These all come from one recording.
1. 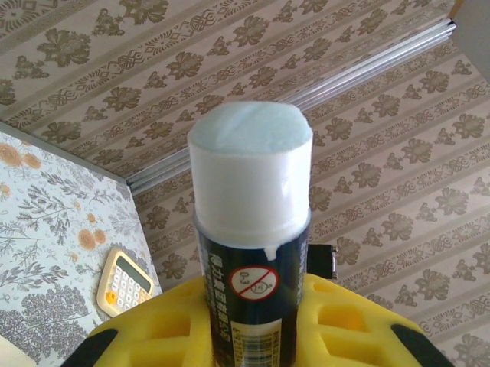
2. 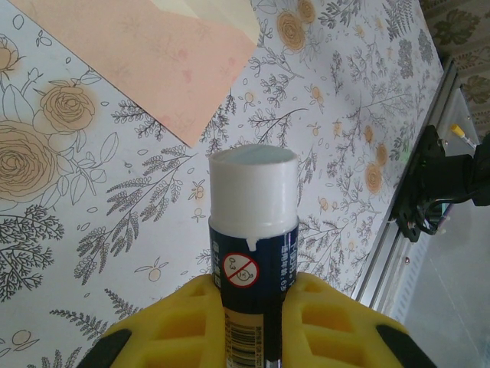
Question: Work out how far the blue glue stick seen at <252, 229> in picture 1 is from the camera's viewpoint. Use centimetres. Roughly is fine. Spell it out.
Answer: Six centimetres

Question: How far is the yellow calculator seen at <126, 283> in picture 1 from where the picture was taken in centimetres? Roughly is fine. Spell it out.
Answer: Fifty-four centimetres

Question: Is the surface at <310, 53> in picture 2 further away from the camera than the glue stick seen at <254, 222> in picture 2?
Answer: Yes

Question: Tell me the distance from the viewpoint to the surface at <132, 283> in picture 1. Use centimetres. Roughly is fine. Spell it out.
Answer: Fifty-six centimetres

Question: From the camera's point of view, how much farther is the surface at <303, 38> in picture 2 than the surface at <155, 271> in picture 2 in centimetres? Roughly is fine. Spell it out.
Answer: Eleven centimetres

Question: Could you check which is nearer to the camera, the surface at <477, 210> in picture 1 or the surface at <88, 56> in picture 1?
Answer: The surface at <88, 56> in picture 1

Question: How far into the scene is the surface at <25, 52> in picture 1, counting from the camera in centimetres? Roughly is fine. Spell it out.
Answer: Forty-one centimetres

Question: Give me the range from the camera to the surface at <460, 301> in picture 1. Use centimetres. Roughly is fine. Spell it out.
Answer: Sixty-three centimetres

